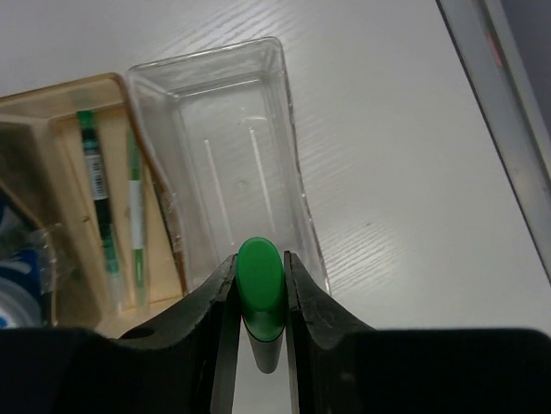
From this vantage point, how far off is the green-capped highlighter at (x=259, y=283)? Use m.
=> 0.117 meters
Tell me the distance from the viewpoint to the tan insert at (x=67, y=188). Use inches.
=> 9.8 inches
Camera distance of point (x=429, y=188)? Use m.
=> 0.280 meters
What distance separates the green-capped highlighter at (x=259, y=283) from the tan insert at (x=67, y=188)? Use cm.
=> 19.3 centimeters
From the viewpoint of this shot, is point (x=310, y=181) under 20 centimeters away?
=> no
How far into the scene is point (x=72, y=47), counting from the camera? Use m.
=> 0.240 meters
